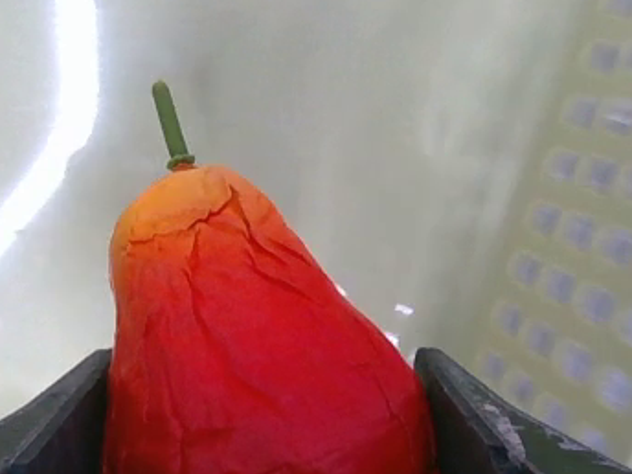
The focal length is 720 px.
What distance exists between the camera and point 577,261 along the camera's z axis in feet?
0.603

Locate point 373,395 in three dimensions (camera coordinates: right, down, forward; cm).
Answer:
(0.9, 2.5, 11.0)

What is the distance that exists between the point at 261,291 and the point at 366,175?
10.0 centimetres

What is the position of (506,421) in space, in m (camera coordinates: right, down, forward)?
(0.027, 0.026, 0.102)

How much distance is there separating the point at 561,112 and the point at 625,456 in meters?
0.098

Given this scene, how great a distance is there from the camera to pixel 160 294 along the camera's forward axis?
0.116 m

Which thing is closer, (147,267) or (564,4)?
(147,267)

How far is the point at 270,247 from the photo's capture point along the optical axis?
123 mm

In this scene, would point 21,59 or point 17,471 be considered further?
point 21,59

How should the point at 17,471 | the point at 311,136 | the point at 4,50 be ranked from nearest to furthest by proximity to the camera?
the point at 17,471
the point at 4,50
the point at 311,136

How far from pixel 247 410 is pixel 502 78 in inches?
5.71

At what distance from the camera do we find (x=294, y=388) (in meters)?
0.107

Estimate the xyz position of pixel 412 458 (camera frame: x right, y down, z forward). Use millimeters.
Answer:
(15, 34, 110)

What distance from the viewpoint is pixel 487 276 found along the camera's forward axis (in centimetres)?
22.2

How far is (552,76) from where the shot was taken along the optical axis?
0.707ft

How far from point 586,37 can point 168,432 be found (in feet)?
0.539

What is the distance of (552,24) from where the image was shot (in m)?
0.213

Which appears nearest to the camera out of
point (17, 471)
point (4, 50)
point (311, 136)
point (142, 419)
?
point (17, 471)

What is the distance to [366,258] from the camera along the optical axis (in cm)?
21.5

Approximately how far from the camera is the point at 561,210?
0.195 metres

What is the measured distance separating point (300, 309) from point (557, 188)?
0.111 m

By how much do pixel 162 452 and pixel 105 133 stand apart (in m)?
0.110

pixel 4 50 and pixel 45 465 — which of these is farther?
pixel 4 50
